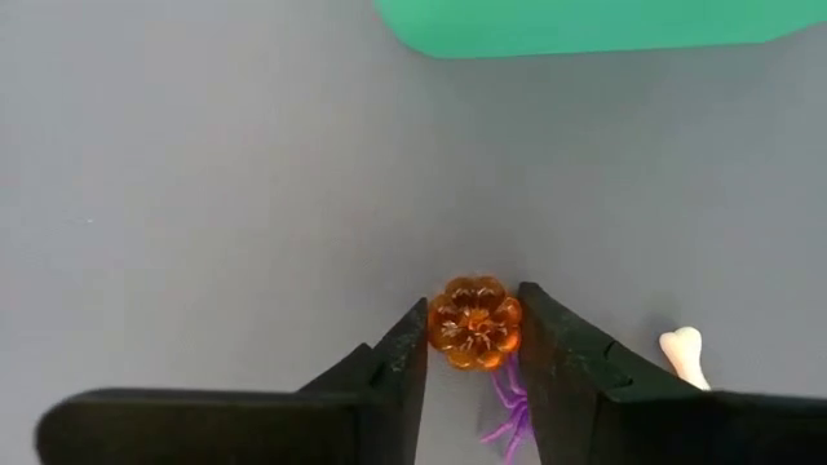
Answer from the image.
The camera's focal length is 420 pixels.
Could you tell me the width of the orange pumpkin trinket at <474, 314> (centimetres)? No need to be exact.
About 2 centimetres across.
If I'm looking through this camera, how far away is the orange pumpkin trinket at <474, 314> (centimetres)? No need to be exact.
Its depth is about 10 centimetres.
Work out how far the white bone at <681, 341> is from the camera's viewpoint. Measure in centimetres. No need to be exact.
It's about 10 centimetres away.
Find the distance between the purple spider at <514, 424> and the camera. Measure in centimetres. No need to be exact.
The depth is 11 centimetres.
